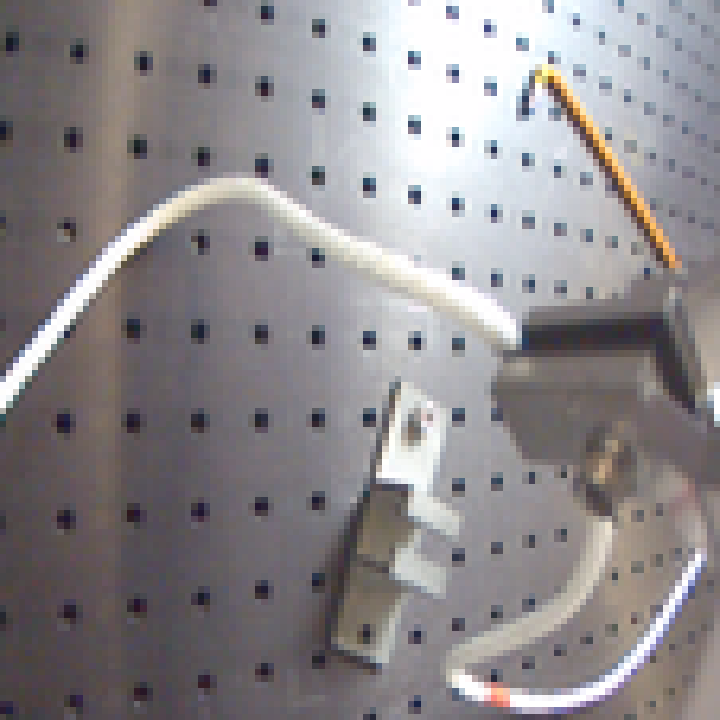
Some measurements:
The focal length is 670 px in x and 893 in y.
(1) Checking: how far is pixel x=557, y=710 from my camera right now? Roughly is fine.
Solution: 34 centimetres.
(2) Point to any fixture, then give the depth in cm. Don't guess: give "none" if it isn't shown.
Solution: x=398, y=525, 26 centimetres
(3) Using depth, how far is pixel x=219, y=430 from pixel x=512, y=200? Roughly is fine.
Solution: 18 centimetres.
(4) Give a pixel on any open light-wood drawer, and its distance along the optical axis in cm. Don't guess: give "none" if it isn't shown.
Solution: none
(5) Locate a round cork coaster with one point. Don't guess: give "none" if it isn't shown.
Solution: none
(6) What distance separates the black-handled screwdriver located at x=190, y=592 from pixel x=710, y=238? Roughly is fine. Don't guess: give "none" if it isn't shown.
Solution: none
